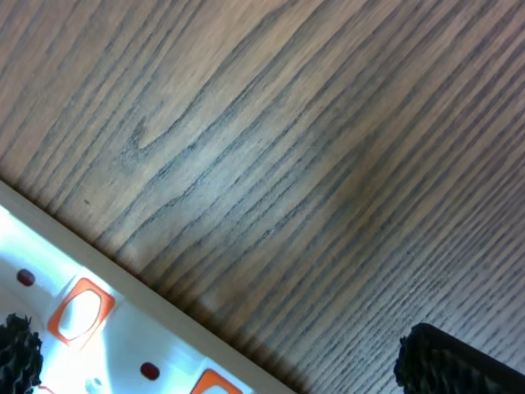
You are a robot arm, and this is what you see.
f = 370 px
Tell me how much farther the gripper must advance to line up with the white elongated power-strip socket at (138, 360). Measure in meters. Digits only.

0.02

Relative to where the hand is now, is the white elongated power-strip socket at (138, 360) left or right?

left

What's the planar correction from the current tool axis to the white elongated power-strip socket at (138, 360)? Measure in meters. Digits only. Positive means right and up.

-0.03, -0.03

